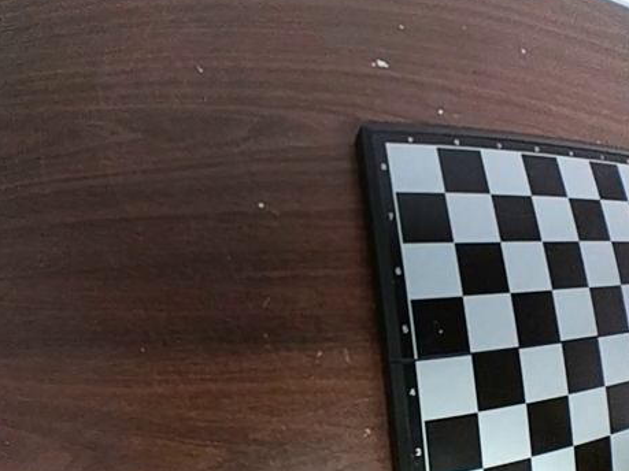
Distance of the point at (x=25, y=111) from the lens? No need to be exact. Don't use digits.
Answer: two hundred seventy millimetres
Distance of the point at (x=566, y=80) from the lens? No need to be exact. Don't use digits.
Answer: three hundred forty-eight millimetres
Distance of the point at (x=288, y=6) from the lens? No need to be exact. Don't use digits.
Answer: three hundred twenty-eight millimetres
Distance of the point at (x=476, y=327) from the lens? No need to be exact. Don't use digits.
Answer: two hundred forty millimetres
Distance of the point at (x=225, y=143) from the lens? No need to be exact. Don't use digits.
Answer: two hundred seventy-eight millimetres
